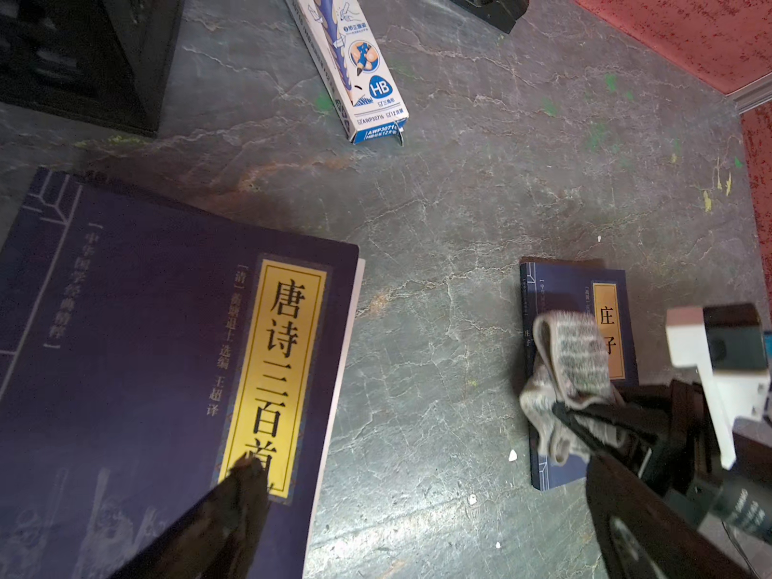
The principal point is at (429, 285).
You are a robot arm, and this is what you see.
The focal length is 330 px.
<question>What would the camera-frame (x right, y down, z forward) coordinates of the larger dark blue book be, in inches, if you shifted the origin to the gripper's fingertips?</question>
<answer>(-4.9, -1.0, 1.4)</answer>
